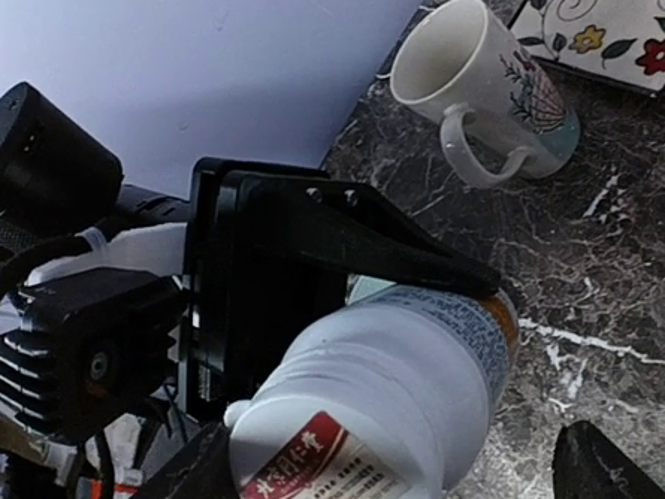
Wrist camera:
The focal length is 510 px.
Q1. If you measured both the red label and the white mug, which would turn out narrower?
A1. The red label.

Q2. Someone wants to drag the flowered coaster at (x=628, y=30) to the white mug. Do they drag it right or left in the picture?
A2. Left.

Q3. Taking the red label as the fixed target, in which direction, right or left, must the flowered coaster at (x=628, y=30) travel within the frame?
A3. Left.

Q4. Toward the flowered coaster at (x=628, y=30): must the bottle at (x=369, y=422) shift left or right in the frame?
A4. Right.

